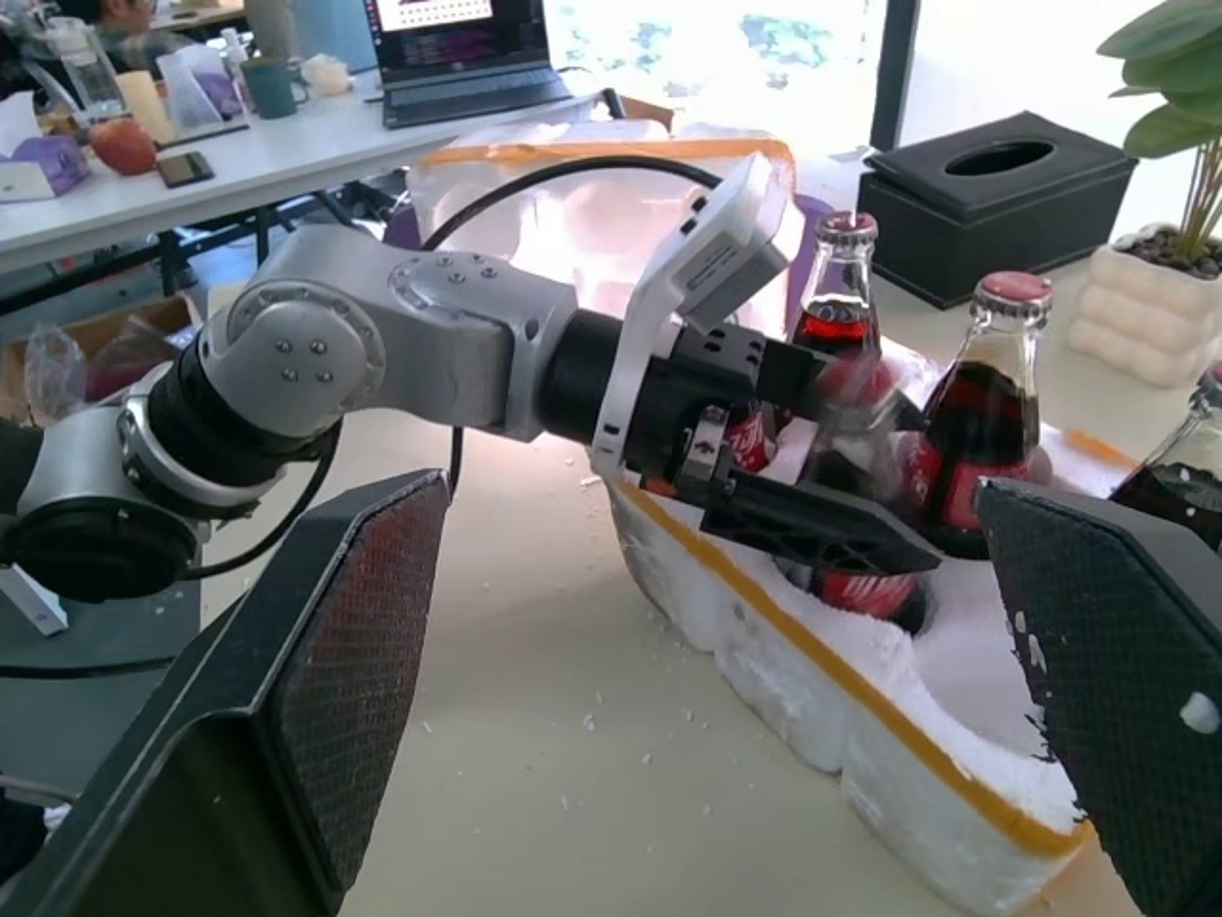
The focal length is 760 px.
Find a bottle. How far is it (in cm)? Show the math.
Location: (982, 411)
Opposite edges: (936, 390), (1037, 434)
Apparent span = sqrt((1037 - 936)**2 + (434 - 390)**2) = 110 px
Real span ~ 4.4 cm
Distance from the camera = focal length * real span / apparent span = 760 * 4.4 / 110 = 30.4 cm
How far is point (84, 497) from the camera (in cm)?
27.8
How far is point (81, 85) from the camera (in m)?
1.35
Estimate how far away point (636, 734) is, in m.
0.36
